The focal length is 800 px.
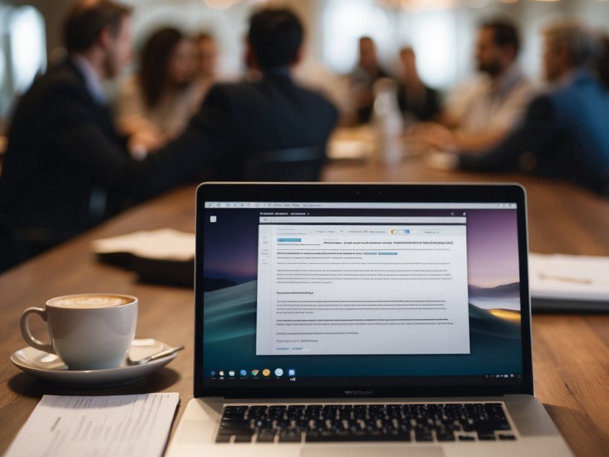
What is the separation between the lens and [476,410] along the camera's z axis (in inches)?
32.3

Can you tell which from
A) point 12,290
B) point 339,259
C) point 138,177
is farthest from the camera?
point 138,177

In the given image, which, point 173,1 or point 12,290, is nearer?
point 12,290

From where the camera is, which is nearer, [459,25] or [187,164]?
[187,164]

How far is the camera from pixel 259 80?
9.09 ft

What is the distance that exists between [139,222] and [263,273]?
48.2 inches

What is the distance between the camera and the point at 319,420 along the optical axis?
808 mm

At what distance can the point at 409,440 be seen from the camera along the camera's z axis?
0.76 meters

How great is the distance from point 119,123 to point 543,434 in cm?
483

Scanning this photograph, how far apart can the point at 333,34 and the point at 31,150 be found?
8.02 metres

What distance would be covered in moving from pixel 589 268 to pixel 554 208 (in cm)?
88

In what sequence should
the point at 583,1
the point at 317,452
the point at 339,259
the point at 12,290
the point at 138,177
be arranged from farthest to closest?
the point at 583,1 > the point at 138,177 > the point at 12,290 > the point at 339,259 > the point at 317,452

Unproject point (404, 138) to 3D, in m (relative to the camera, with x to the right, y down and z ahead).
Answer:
(0.58, -0.52, 4.58)

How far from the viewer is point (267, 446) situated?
29.8 inches

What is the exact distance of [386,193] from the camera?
0.94 m

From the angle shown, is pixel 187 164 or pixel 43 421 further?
pixel 187 164

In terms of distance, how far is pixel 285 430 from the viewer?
79 centimetres

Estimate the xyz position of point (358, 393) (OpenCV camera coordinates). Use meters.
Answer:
(0.06, 0.18, 0.87)

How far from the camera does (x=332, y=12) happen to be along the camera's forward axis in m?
10.2

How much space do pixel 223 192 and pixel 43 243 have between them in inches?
79.4

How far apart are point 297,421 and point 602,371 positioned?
0.43m

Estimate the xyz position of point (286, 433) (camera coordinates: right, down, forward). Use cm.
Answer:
(-2, 20, 78)

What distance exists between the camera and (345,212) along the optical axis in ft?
3.07
